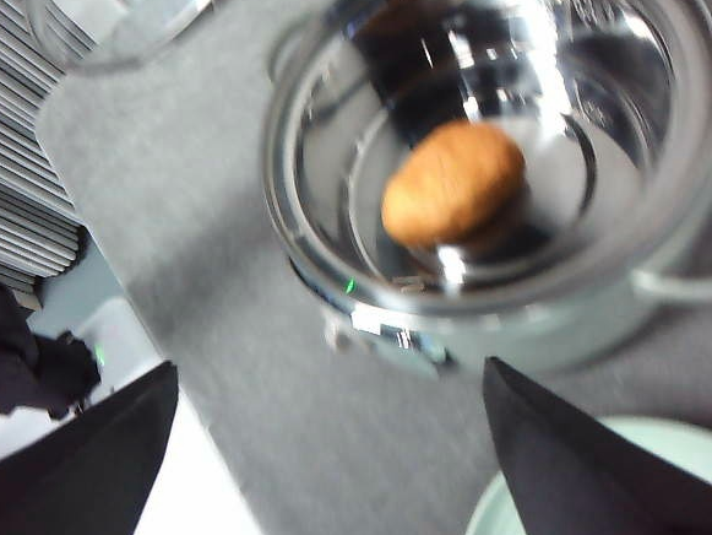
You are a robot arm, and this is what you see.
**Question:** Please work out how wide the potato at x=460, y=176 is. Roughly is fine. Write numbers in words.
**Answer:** Six centimetres

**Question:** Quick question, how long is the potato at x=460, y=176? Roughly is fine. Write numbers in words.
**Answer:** Nine centimetres

